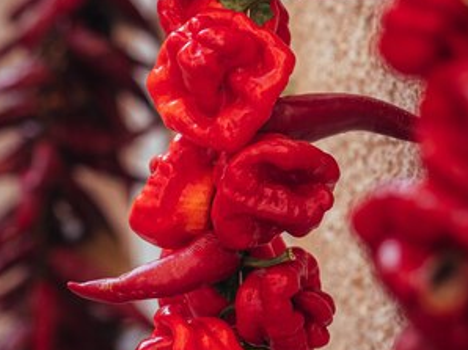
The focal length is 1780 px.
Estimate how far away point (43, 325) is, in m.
1.166
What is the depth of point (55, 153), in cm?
117.1
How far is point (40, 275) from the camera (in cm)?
119.5
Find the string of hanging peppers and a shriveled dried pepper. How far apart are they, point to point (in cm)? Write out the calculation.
String of hanging peppers: pixel (51, 203), depth ≈ 119.9 cm
Shriveled dried pepper: pixel (219, 79), depth ≈ 64.5 cm
Offset across the image ≈ 9.8 cm
Depth offset = 119.9 − 64.5 = 55.4 cm
Straight-line distance = √(offset across the image² + depth offset²) = √(9.8² + 55.4²) = 56.3 cm
